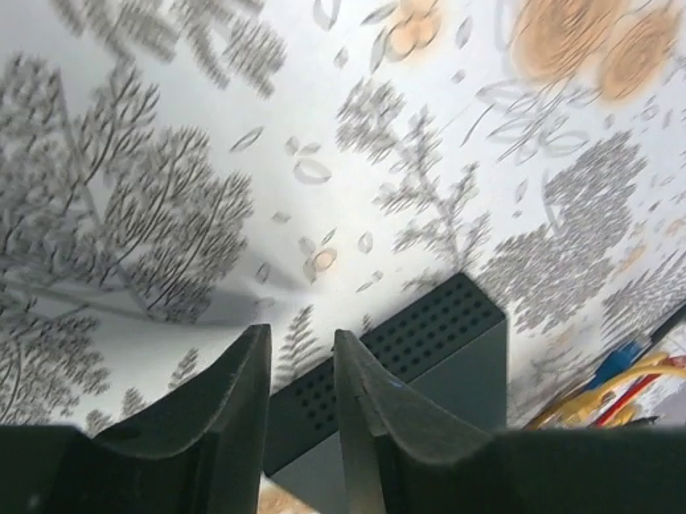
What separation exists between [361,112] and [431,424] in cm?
7.5

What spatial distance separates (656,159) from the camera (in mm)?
218

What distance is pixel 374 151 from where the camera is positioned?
0.134 m

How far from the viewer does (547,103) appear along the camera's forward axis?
159mm

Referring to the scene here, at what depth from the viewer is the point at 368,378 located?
0.335ft

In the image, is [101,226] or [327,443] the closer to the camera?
[101,226]

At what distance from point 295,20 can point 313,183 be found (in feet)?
0.130

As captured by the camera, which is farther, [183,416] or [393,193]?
[393,193]

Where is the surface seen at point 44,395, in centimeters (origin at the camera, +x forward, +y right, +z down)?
(12.7, -7.8, 3.6)

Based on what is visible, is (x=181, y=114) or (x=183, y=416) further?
(x=181, y=114)

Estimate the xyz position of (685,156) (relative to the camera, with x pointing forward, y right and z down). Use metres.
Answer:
(0.230, 0.145, -0.042)

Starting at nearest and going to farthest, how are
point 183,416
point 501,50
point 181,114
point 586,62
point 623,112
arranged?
point 183,416 → point 181,114 → point 501,50 → point 586,62 → point 623,112

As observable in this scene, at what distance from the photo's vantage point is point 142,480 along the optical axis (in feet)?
0.135

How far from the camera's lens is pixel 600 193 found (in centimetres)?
21.3

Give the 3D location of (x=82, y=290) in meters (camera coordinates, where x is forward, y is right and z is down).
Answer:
(0.114, -0.059, 0.007)

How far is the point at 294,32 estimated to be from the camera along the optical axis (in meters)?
0.102

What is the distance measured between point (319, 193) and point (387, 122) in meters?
0.024

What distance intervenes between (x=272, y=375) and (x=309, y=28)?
0.114m

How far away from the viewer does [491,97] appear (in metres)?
0.144

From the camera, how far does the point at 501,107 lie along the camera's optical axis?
5.87 inches

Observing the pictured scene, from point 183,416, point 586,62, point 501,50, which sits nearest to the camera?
point 183,416

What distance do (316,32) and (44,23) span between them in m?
0.050
